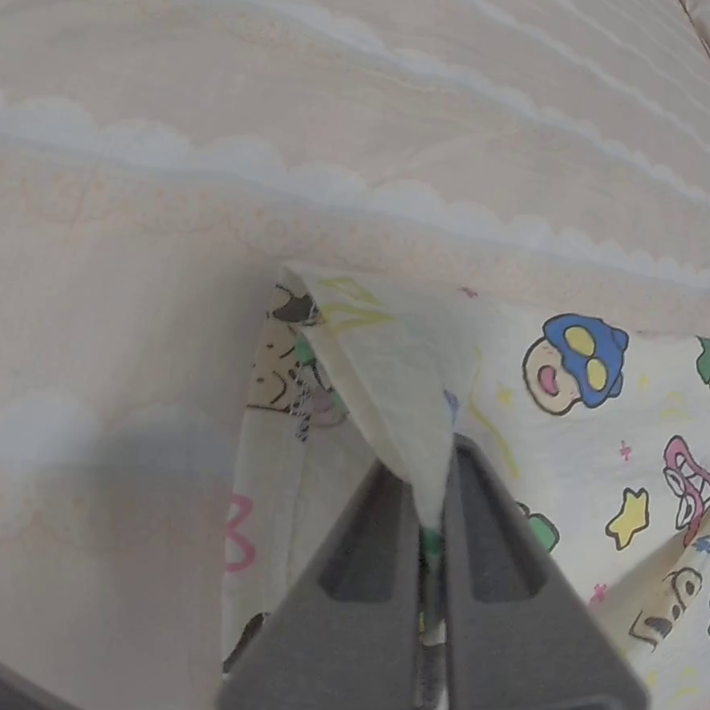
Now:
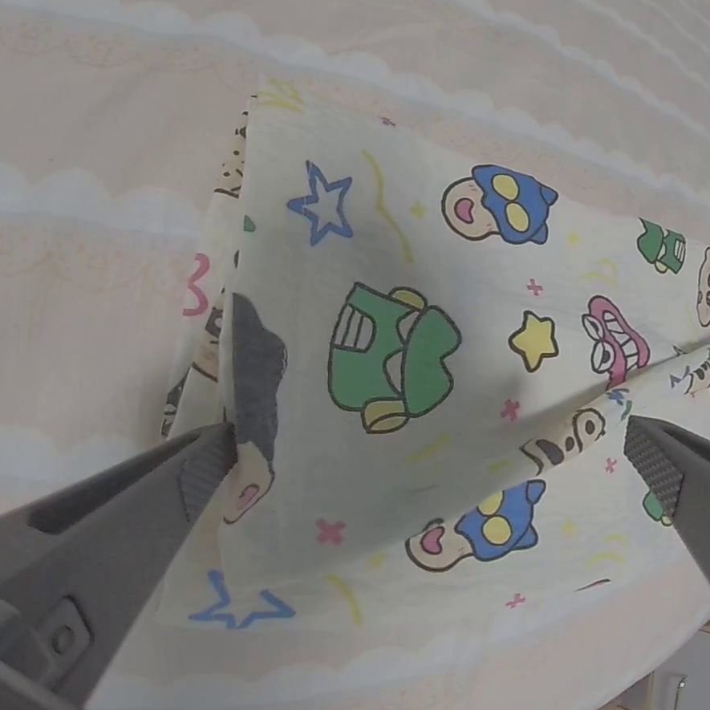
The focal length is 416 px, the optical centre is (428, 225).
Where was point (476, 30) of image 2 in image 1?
[523, 137]
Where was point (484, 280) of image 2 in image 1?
[575, 462]
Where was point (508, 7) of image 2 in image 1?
[549, 103]
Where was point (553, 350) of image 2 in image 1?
[644, 523]
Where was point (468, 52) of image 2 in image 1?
[519, 167]
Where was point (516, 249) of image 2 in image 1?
[598, 413]
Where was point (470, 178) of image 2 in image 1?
[544, 338]
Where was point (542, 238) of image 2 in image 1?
[618, 390]
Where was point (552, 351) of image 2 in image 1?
[643, 524]
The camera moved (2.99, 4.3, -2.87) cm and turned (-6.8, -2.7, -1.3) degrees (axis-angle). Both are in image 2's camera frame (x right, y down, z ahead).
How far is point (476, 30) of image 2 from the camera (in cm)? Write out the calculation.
Match in image 1: (523, 137)
Lens distortion: too large to triangulate
Estimated depth ≈ 21.5 cm
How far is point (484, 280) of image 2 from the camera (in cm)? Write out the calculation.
Match in image 1: (575, 462)
Lens distortion: too large to triangulate
Estimated depth ≈ 15.7 cm
